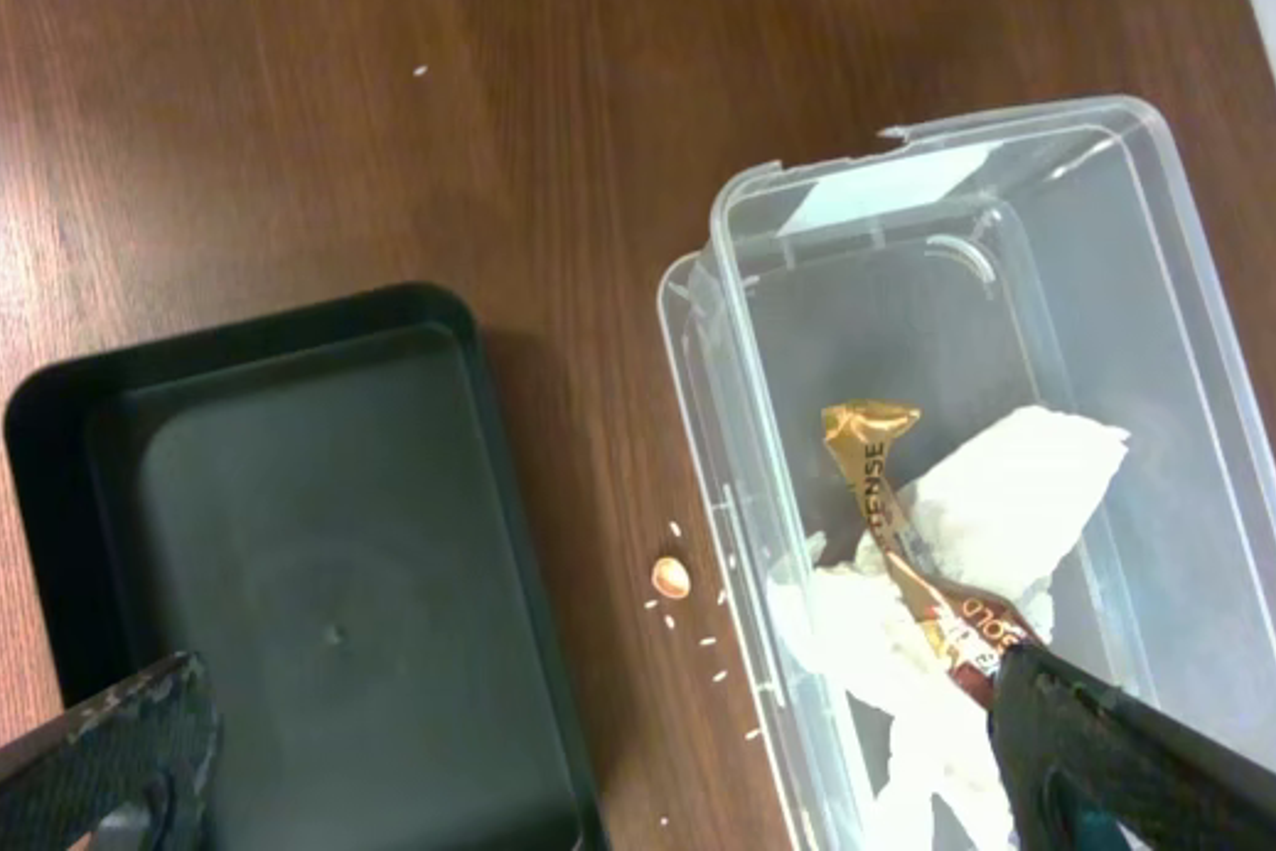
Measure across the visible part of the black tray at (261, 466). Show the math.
Real size ≈ 19.1 cm
Edges: (56, 668), (533, 559)
Size in the image = √((533 - 56)² + (668 - 559)²) = 489 px
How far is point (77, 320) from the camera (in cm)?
35.1
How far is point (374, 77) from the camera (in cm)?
37.8
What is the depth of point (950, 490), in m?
0.381
